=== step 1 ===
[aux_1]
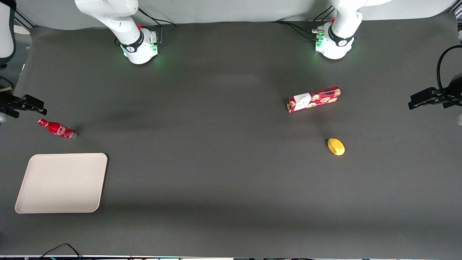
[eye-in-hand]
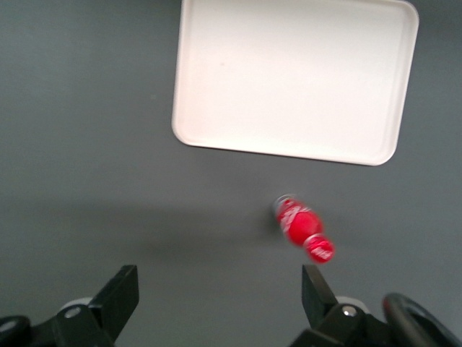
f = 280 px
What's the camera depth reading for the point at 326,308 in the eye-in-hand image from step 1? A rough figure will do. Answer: It's about 10 cm away.
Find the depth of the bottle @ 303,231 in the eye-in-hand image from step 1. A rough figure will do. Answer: 35 cm, roughly.
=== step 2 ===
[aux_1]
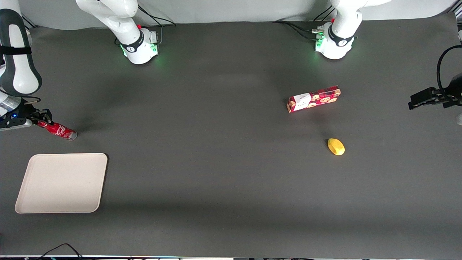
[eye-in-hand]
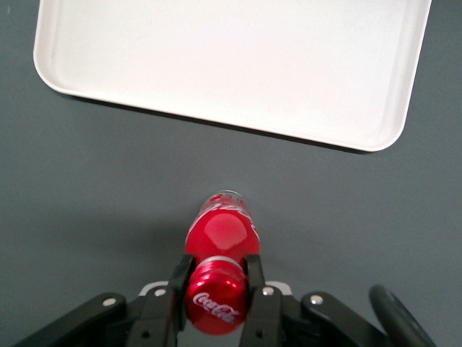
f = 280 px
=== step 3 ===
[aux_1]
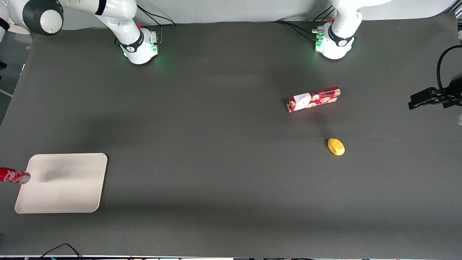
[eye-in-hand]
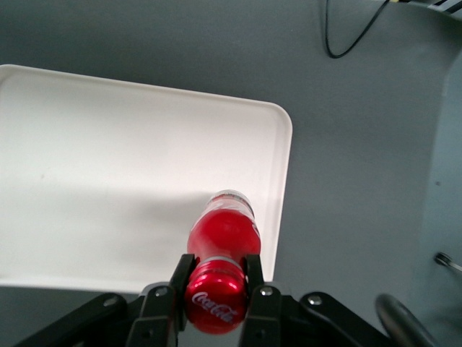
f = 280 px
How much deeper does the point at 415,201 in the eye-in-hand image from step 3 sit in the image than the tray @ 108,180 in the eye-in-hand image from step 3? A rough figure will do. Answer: Close to 6 cm.
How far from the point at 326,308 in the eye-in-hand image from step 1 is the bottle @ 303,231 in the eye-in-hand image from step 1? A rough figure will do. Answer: That's roughly 25 cm.
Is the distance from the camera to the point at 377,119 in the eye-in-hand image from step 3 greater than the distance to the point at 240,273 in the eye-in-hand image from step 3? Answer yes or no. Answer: yes
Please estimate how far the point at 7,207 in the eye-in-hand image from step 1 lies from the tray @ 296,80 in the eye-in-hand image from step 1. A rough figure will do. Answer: It's about 53 cm.
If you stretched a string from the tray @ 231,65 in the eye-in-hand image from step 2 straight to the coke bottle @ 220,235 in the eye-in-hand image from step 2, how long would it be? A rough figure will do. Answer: Close to 19 cm.
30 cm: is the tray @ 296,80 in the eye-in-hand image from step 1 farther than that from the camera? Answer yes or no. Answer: yes
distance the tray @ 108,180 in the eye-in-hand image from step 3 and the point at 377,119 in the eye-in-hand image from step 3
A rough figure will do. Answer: Around 37 cm, point to point.
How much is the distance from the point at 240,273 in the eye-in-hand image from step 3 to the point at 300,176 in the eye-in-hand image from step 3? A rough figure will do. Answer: roughly 28 cm
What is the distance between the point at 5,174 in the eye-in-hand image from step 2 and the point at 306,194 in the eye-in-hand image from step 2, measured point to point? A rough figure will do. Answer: I get 31 cm.
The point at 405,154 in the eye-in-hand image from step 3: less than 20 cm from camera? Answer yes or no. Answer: no
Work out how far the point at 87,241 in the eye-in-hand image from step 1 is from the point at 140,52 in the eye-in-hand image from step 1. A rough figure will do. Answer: Best guess: 33 cm.
